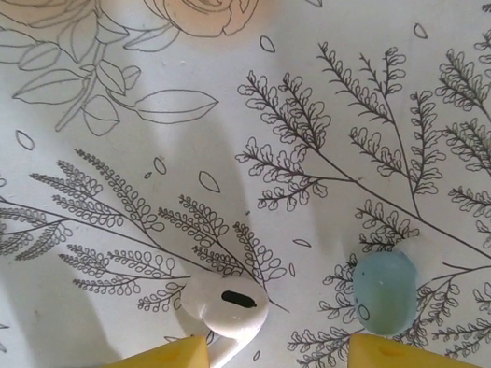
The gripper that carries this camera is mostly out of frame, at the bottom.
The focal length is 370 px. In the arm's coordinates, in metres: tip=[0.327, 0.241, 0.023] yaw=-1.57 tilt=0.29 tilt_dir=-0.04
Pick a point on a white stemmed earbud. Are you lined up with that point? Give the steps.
White stemmed earbud: at (231, 304)
Going straight down, the gripper lands at: (278, 335)
Error right in the picture ~ -0.012 m
Error up in the picture ~ 0.011 m
Picture right, in the arm's axes = (cos(yaw), sin(yaw)) = (cos(-1.57), sin(-1.57)) = (0.001, -1.000)
Picture up, in the arm's axes = (-sin(yaw), cos(yaw)) = (1.000, 0.001)
Move = error right * picture right + error up * picture up = -0.012 * (0.001, -1.000) + 0.011 * (1.000, 0.001) = (0.011, 0.012) m
Target = tip + move = (0.327, 0.241) + (0.011, 0.012) = (0.338, 0.253) m
Distance to move = sqrt(0.011**2 + 0.012**2) = 0.016 m
Lined up (within 0.02 m)? 0.016 < 0.02, so yes
